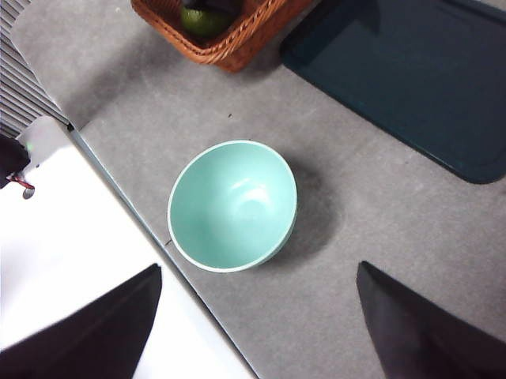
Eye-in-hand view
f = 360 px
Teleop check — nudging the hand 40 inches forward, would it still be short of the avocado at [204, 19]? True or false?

False

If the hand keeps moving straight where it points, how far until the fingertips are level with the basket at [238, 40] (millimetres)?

Something like 290 millimetres.

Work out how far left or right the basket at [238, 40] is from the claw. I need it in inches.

Looks like 0.8 inches to the left.

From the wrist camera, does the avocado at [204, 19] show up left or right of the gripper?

The answer is left.

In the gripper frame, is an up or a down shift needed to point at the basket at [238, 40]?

In the gripper frame, the vertical direction toward the basket at [238, 40] is up.

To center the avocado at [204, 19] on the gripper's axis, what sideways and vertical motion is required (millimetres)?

You'd move 65 millimetres to the left and 106 millimetres up.

